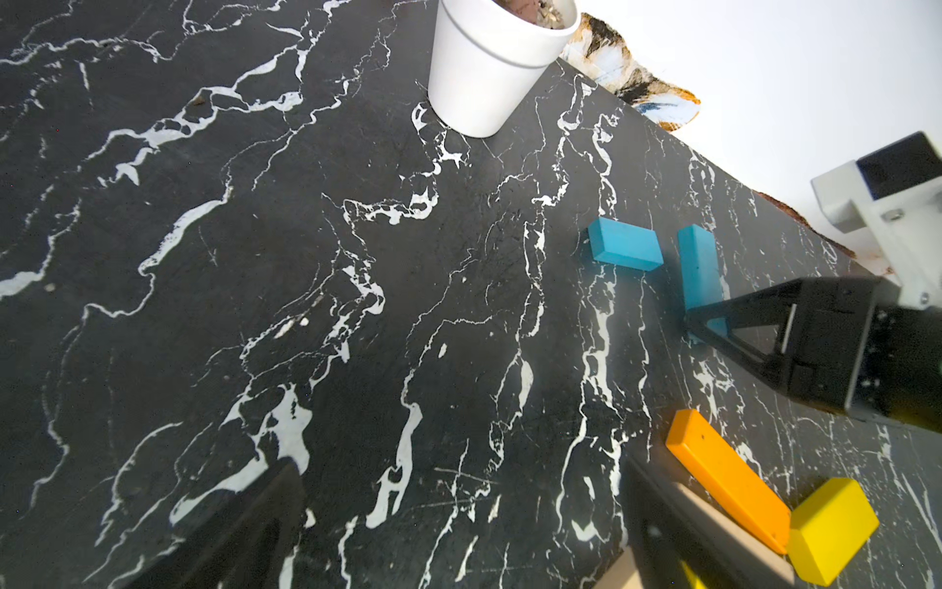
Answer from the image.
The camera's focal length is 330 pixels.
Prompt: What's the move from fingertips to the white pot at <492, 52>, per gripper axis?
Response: right 1.8 centimetres / up 11.6 centimetres / forward 17.3 centimetres

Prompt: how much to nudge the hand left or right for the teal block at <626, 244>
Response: right 12.7 centimetres

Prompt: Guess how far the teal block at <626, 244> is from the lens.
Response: 25.5 centimetres

